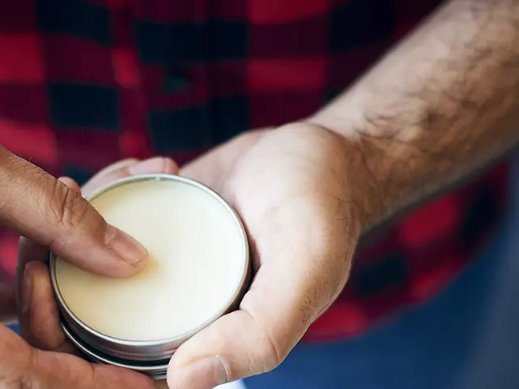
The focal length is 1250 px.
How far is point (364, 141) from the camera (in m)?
0.446
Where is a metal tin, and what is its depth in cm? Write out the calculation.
Location: (145, 349)
Opposite edges: (101, 362), (224, 201)
Size in the image = √((224 − 101)² + (362 − 201)²) = 203 px
Physical size ≈ 6.6 cm
Depth = focal length × physical size ÷ size in the image = 1250 × 6.6 ÷ 203 = 40.6 cm
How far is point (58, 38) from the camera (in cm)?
46.3
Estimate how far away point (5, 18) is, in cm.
45.4
